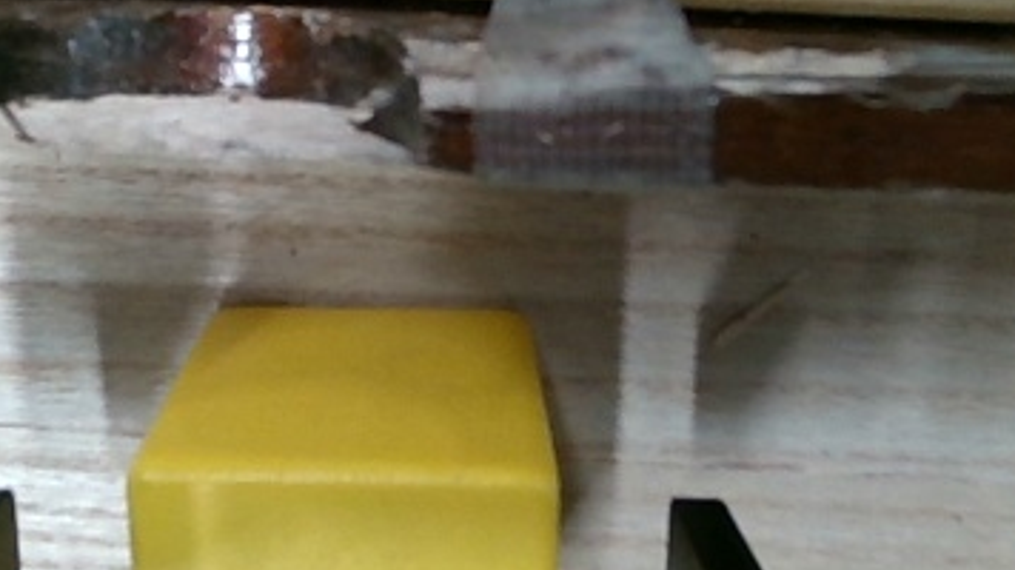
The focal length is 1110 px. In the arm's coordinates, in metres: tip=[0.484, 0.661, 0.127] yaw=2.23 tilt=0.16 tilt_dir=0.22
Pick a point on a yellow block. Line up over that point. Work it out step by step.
Yellow block: at (346, 545)
Going straight down, the gripper lands at: (353, 525)
Offset right in the image ~ 0.005 m
Offset up in the image ~ 0.021 m
Image right, in the arm's axes = (cos(yaw), sin(yaw)) = (cos(2.23), sin(2.23)) = (-0.612, 0.790)
Image up, in the arm's axes = (-sin(yaw), cos(yaw)) = (-0.790, -0.612)
Move = offset right * image right + offset up * image up = 0.005 * (-0.612, 0.790) + 0.021 * (-0.790, -0.612) = (-0.020, -0.009) m
Goal = tip + move = (0.484, 0.661) + (-0.020, -0.009) = (0.464, 0.652) m
Length of the move = sqrt((-0.020)**2 + (-0.009)**2) = 0.022 m
Lined up already (within 0.02 m)? 0.022 >= 0.02, so no
